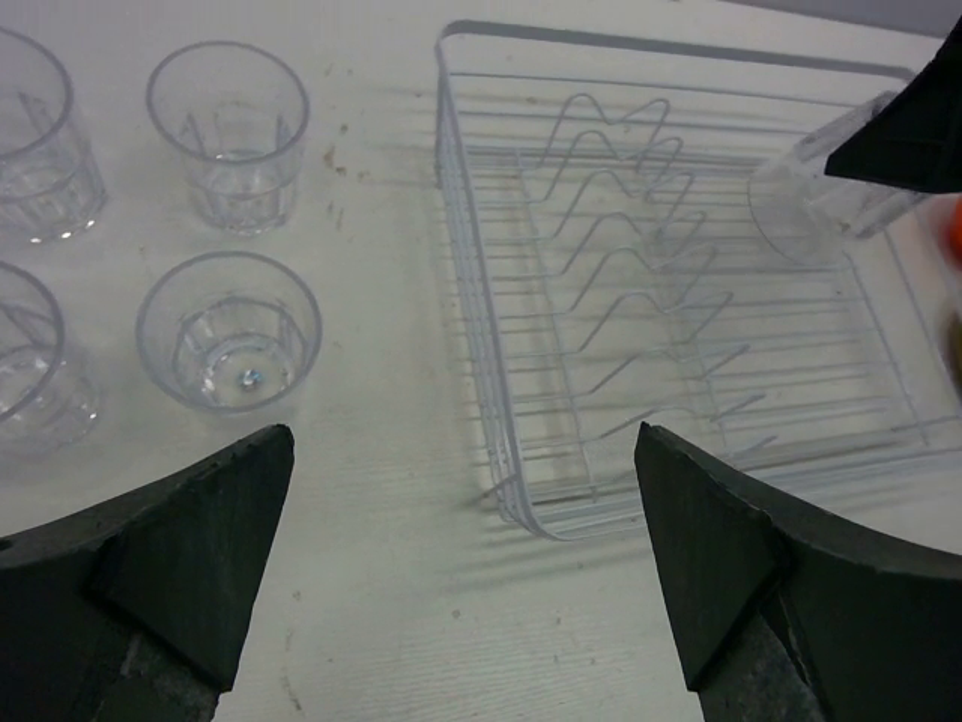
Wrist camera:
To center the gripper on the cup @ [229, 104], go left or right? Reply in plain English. With the gripper as reference, the cup @ [229, 104] sits to the left.
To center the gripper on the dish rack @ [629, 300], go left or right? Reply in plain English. With the gripper as reference, the dish rack @ [629, 300] sits to the right.
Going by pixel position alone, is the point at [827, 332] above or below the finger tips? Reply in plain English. In the camera image, the point at [827, 332] is above the finger tips.
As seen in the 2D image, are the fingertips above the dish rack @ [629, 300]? No.
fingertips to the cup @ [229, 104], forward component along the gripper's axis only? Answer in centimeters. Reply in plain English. In the pointing direction, the distance still to close between the jaws and the cup @ [229, 104] is 28.6 centimeters.
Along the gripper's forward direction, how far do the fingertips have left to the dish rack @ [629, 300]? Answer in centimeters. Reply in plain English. The forward offset of the dish rack @ [629, 300] from the gripper's fingertips along the gripper's pointing direction is 26.0 centimeters.
